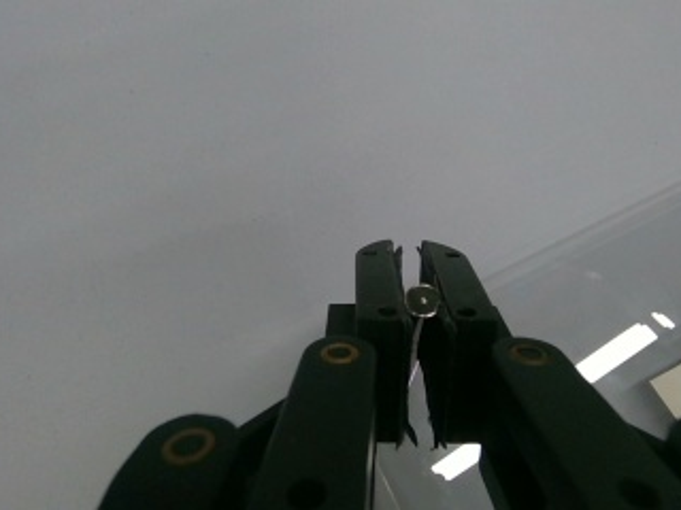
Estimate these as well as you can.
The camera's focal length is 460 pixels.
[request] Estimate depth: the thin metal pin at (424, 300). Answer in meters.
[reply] around 0.09 m
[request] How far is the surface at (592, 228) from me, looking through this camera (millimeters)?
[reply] around 155 mm
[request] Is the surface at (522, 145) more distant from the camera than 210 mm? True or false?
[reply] false
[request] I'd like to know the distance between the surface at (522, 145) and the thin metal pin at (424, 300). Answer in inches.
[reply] around 4 in
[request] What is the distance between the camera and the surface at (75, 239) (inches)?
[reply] around 6 in
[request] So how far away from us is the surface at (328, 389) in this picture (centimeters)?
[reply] around 6 cm
